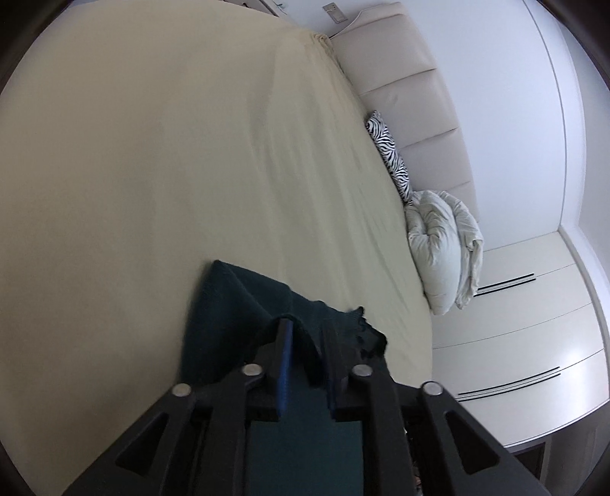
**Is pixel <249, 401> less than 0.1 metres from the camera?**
yes

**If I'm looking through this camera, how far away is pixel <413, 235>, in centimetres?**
approximately 113.7 centimetres

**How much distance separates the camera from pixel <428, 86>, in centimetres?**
approximately 94.9 centimetres

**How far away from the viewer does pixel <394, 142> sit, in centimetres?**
approximately 130.4 centimetres

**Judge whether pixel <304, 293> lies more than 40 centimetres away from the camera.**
no

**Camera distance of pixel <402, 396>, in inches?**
approximately 2.7 inches

